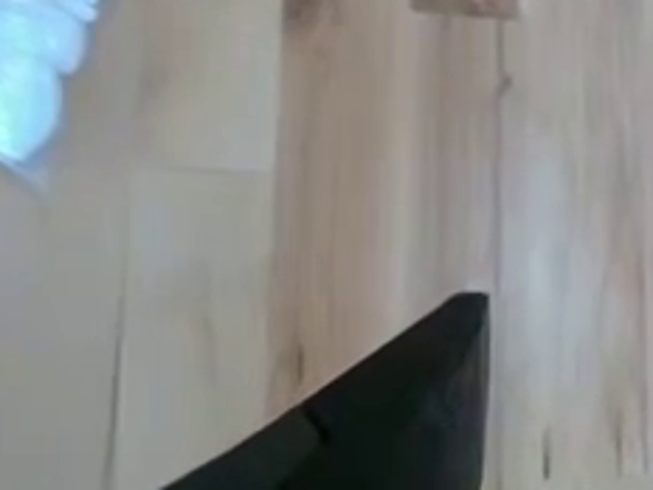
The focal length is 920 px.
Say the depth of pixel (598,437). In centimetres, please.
~31.3 centimetres

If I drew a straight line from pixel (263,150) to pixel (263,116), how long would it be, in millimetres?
~11 millimetres

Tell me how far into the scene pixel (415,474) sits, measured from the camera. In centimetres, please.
~7.4 centimetres

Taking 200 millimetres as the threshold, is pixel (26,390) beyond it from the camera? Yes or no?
yes

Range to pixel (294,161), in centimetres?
~31.5 centimetres

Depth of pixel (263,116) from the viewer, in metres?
~0.315 metres

